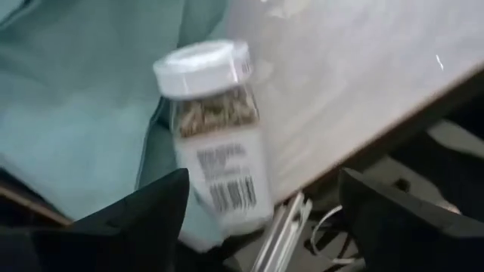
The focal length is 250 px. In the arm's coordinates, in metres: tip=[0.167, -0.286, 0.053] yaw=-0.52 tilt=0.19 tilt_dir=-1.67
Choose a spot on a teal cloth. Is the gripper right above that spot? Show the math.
Teal cloth: at (84, 106)
Spot straight below the gripper: (251, 118)
Error right in the picture ≈ -0.107 m
Error up in the picture ≈ 0.011 m
Picture right, in the arm's axes = (cos(yaw), sin(yaw)) = (cos(-0.52), sin(-0.52)) = (0.868, -0.497)
Picture up, in the arm's axes = (-sin(yaw), cos(yaw)) = (0.497, 0.868)
Move = error right · picture right + error up · picture up = -0.107 · (0.868, -0.497) + 0.011 · (0.497, 0.868) = (-0.087, 0.063) m
Target = tip + move = (0.167, -0.286) + (-0.087, 0.063) = (0.080, -0.223) m
Distance to move = √((-0.087)² + 0.063²) = 0.107 m
Lined up (within 0.02 m)? 0.107 ≥ 0.02, so no
